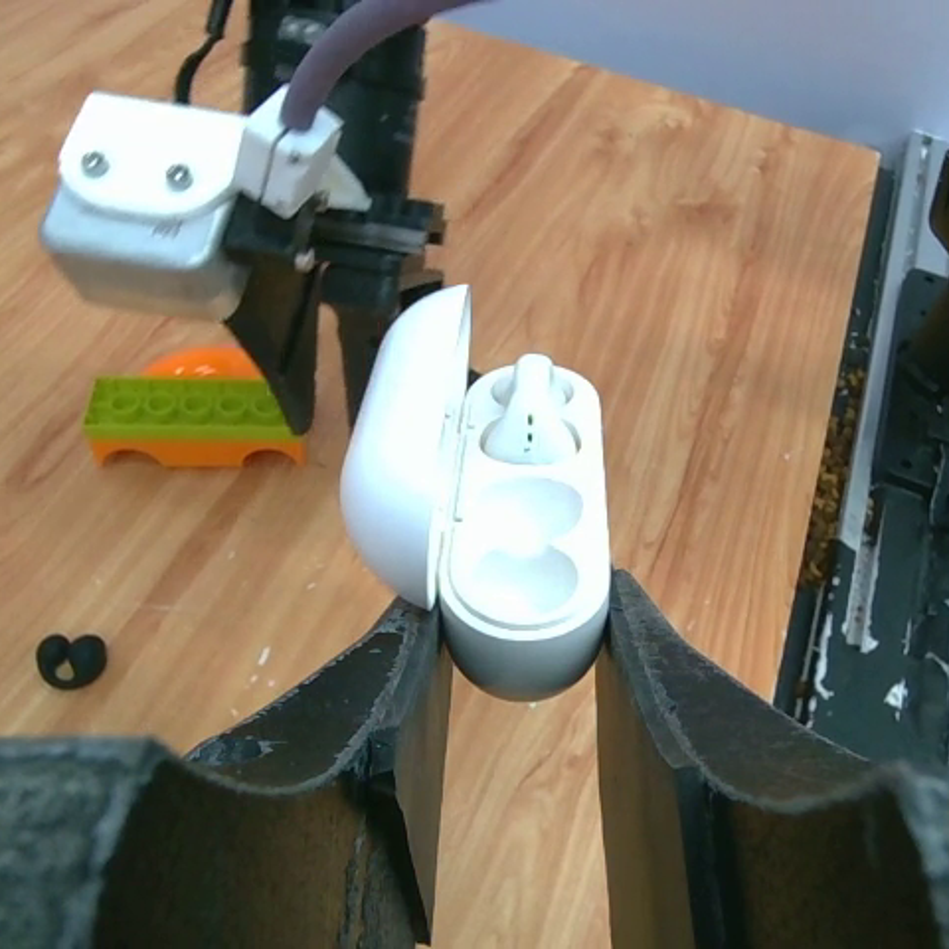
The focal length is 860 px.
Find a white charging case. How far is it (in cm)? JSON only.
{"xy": [475, 528], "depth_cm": 12.2}
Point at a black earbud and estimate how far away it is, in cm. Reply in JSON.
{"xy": [80, 653], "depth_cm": 34.0}
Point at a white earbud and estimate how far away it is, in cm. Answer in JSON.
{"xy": [528, 439], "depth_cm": 13.5}
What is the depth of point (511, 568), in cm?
11.8
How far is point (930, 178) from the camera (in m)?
0.677
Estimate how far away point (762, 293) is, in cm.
55.9
